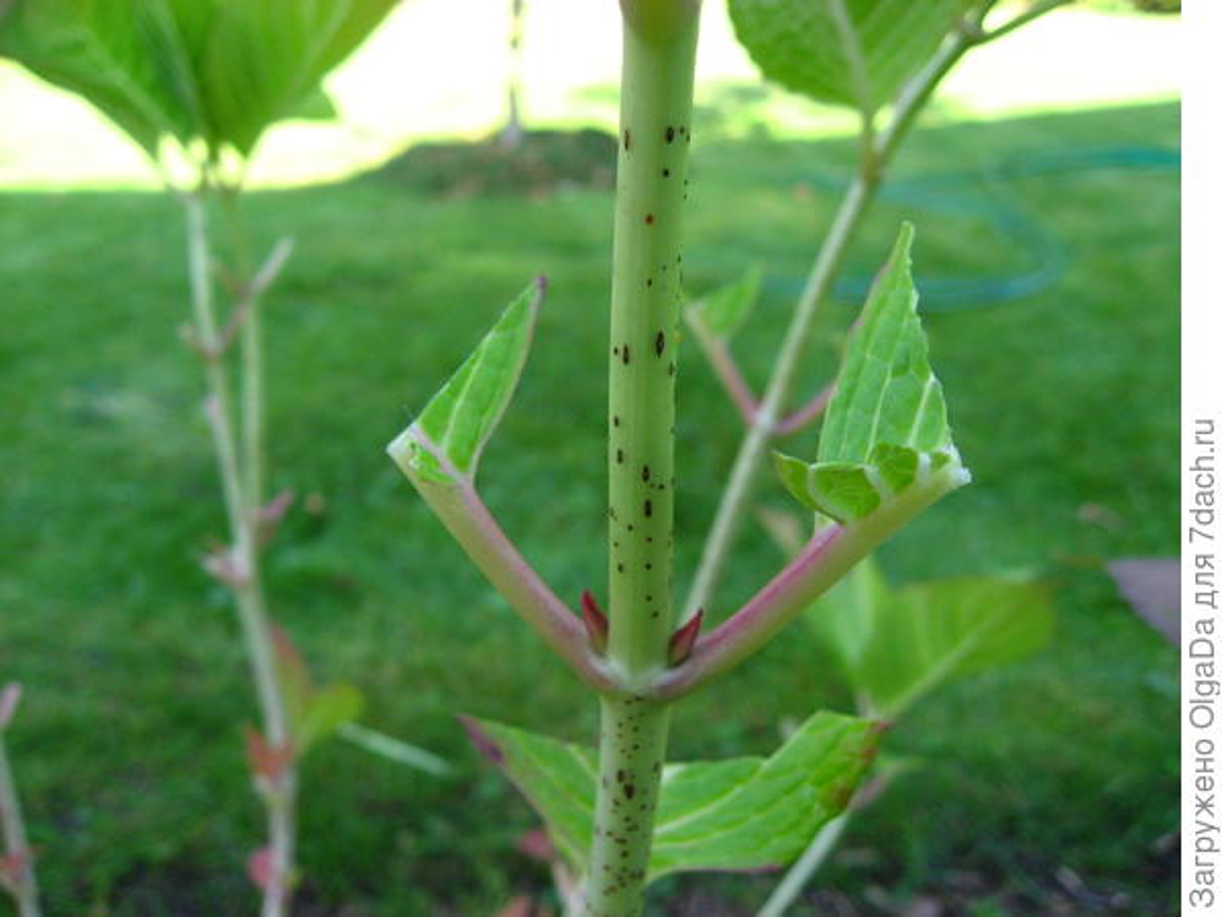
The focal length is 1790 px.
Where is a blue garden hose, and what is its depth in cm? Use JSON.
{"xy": [994, 212], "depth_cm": 192.4}
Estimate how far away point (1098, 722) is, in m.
0.884
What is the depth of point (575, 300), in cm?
153.5
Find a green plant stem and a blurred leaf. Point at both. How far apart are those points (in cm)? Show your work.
Green plant stem: pixel (807, 320), depth: about 38.7 cm
Blurred leaf: pixel (699, 795), depth: about 31.4 cm
Gap in the image plane: about 9.3 cm
Depth gap = 38.7 - 31.4 = 7.3 cm
Total distance = sqrt(gap in the image plane^2 + depth gap^2) = sqrt(9.3^2 + 7.3^2) = 11.8 cm
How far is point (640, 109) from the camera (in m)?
0.248
